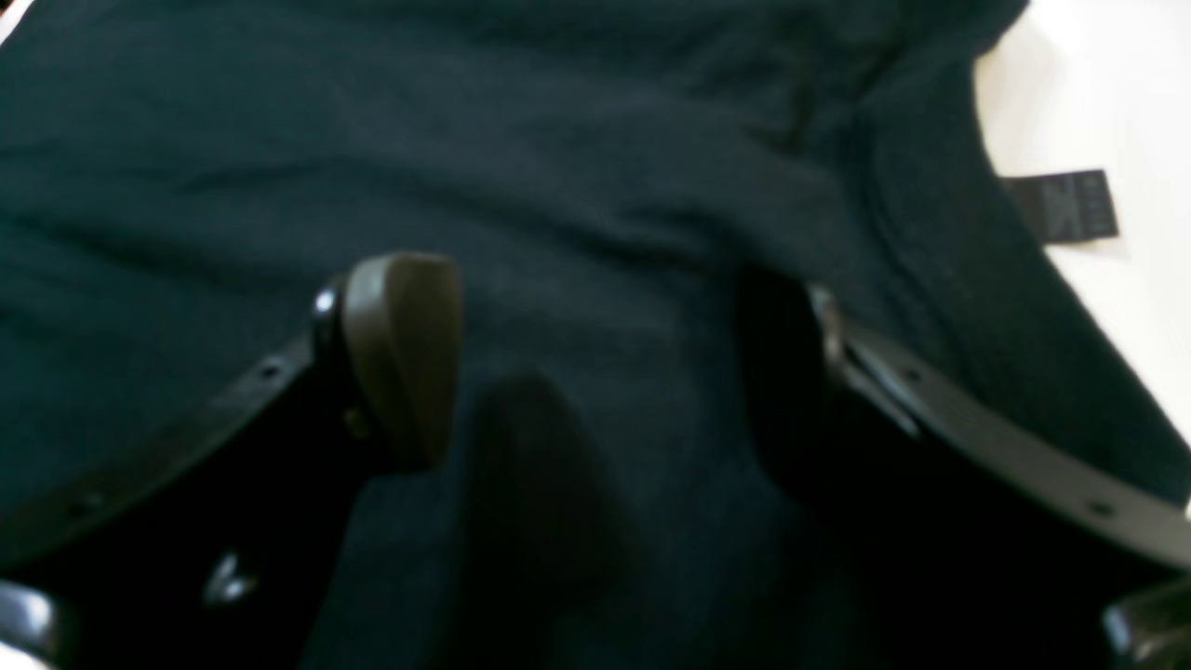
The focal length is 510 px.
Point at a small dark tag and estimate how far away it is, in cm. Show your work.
Position in the image: (1064, 201)
Edge pixels: (1022, 212), (1112, 204)
Size in the image = sqrt((1112 - 1022)^2 + (212 - 204)^2) = 90 px
True size: about 2.2 cm
Distance from the camera = focal length * true size / size in the image = 510 * 2.2 / 90 = 12.5 cm
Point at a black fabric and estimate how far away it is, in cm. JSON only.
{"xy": [614, 147], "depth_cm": 13.8}
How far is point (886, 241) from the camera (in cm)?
11.3
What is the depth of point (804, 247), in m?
0.116
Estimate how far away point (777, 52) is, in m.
0.138
